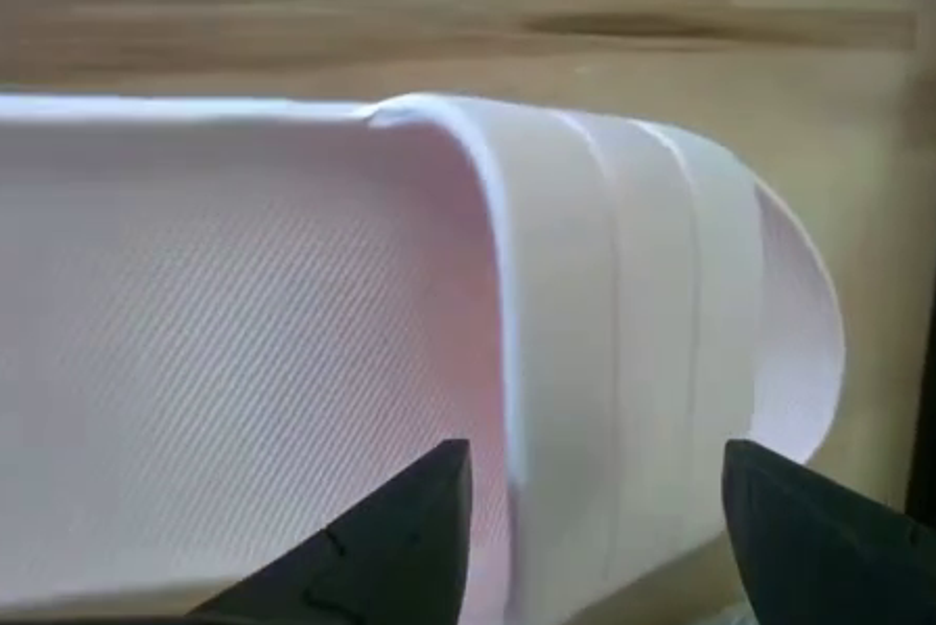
Sideways, where's the pink slide at (260, 335) compared to the fingertips in cm? Reply in plain English.
For the pink slide at (260, 335): 7.3 centimeters left.
In the approach direction, what's the distance between the fingertips and the pink slide at (260, 335) in cm? Reply in plain English.
Still 4.1 centimeters.
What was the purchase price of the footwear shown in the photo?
The photo cannot show its price.
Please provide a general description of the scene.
A pale pink slide sandal with a textured footbed and a wide, grooved strap lies on a light wooden surface. Two dark gripper fingers extend into view from the bottom edge, one on either side of the strap.
